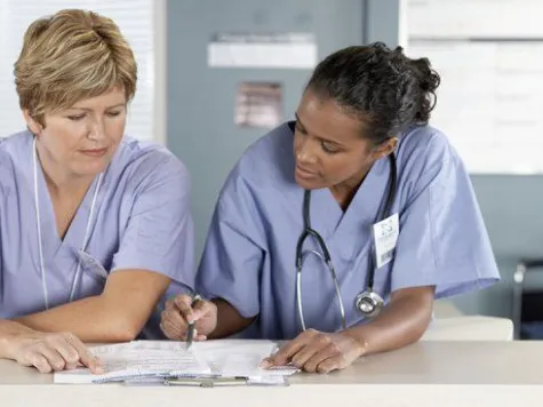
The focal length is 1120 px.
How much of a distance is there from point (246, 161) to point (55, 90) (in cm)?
39

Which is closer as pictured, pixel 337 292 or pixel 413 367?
pixel 413 367

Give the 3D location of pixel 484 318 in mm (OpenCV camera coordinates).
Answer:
(394, 213, 2103)

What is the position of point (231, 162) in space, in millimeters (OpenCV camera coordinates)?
(-173, -175, 4841)

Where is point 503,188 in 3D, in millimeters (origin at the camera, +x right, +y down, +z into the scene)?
(996, -66, 4873)

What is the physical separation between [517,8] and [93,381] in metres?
3.75

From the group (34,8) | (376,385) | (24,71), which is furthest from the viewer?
(34,8)

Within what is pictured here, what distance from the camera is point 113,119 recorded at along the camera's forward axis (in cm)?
181

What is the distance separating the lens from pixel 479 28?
15.7ft

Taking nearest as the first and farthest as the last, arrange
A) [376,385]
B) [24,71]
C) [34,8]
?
[376,385], [24,71], [34,8]

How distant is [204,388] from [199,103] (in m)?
3.45

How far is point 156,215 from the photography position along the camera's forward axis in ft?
6.22

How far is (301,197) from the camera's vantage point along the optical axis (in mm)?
1977

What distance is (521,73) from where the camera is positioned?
15.8ft

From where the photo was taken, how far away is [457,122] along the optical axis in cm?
483

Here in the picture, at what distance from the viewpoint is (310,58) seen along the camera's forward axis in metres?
4.80

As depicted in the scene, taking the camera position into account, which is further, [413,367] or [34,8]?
[34,8]

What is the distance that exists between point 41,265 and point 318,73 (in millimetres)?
583

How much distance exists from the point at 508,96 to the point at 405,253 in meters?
3.08

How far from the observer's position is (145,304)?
6.00 ft

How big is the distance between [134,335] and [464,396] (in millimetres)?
570

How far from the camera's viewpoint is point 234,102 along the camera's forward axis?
480 cm

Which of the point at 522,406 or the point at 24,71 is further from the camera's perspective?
the point at 24,71
